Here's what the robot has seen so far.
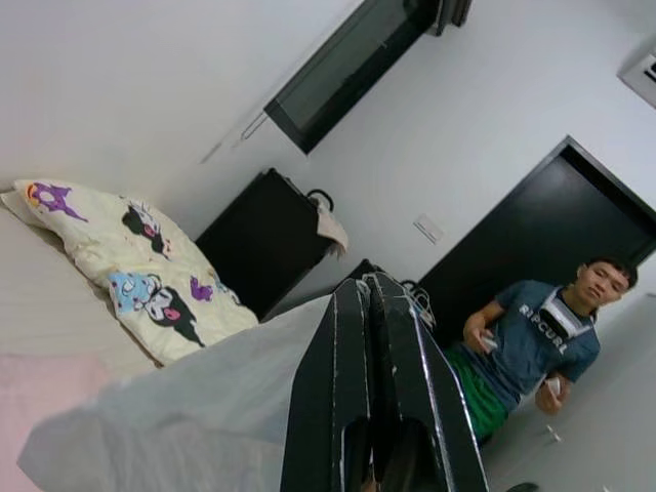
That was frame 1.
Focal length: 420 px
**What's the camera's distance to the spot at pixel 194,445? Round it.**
Somewhere near 5 inches.

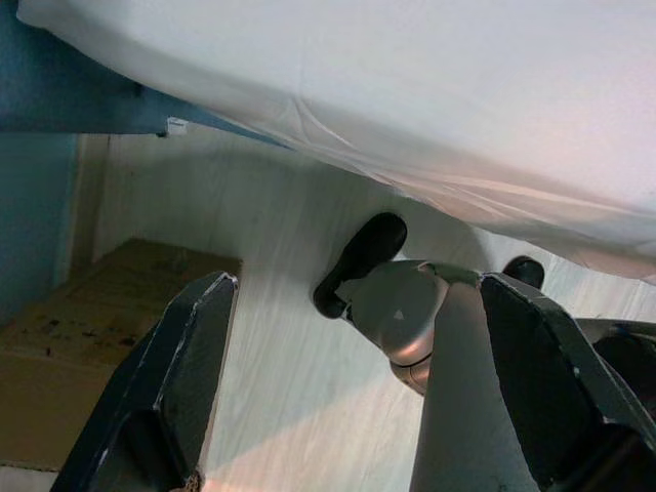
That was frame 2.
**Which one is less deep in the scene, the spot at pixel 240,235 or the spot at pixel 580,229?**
That would be the spot at pixel 580,229.

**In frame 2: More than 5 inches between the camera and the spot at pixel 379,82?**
yes

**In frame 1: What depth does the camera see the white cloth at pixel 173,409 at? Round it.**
Approximately 5 inches.

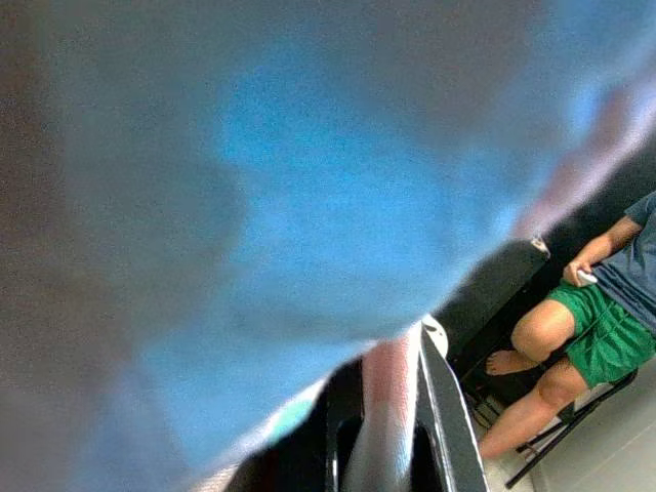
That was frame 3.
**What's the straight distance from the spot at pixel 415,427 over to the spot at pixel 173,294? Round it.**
It comes to 2 inches.

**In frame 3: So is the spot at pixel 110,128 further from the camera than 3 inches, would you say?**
no

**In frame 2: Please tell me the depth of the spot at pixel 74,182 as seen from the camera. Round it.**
About 24 inches from the camera.

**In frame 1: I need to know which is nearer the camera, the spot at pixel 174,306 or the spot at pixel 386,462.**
That would be the spot at pixel 386,462.

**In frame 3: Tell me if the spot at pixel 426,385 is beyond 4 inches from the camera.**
no

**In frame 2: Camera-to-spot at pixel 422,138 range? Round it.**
Roughly 8 inches from the viewpoint.

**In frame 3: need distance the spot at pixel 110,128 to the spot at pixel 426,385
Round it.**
roughly 2 inches

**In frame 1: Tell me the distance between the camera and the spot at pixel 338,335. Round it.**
It's about 3 inches away.

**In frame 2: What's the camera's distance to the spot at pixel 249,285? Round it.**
It's roughly 26 inches from the lens.

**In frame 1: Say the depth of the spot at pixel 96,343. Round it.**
Somewhere near 33 inches.

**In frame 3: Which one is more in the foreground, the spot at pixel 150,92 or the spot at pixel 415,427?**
The spot at pixel 150,92, by the look of it.

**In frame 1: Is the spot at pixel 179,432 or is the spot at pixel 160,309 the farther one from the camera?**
That's the spot at pixel 160,309.

